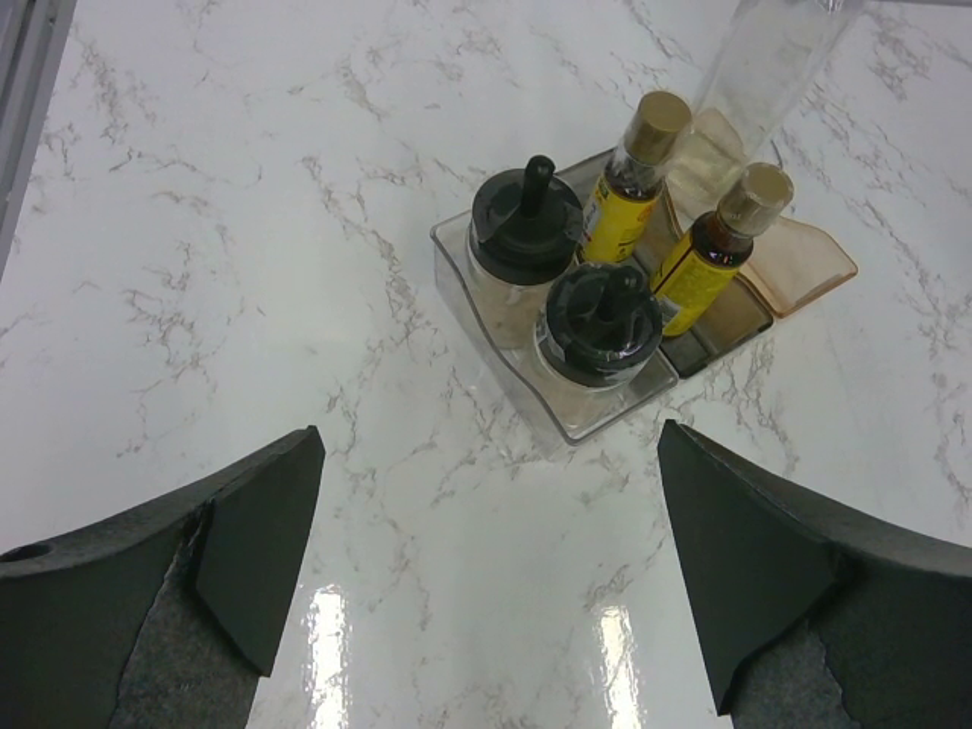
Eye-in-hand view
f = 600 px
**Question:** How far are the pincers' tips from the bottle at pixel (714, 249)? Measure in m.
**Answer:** 0.233

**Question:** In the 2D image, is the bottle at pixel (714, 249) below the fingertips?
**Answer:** no

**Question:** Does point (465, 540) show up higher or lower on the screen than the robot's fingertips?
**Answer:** lower

